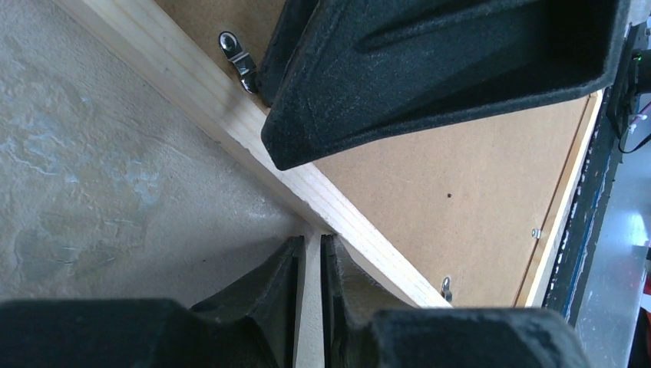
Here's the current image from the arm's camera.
### From where this photo was taken, how far away is the spot at (x=530, y=23)?
[A] 6.5in [B] 9.8in [C] 2.9in [D] 4.3in
C

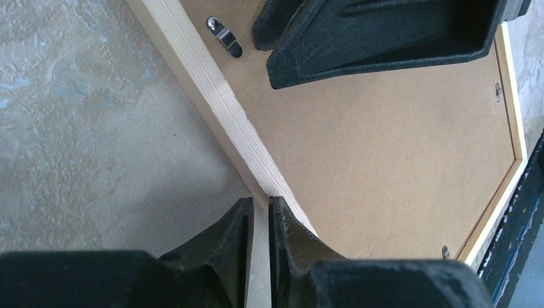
### From where this photo was taken, how far away is the spot at (x=365, y=123)?
[A] 8.0in [B] 17.4in
A

